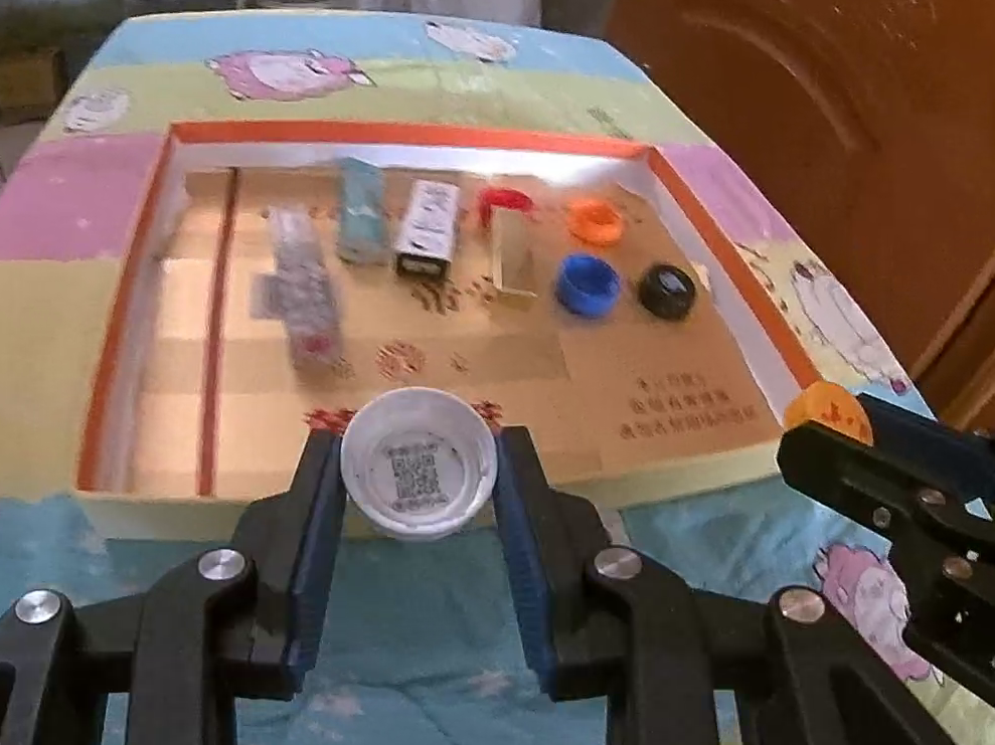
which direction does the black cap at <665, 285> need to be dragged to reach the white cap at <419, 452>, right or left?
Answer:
Left.
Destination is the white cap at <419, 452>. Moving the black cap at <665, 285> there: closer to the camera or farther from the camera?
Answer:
Closer.
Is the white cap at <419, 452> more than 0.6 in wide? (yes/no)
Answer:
Yes.
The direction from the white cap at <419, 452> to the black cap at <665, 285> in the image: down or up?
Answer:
Up.
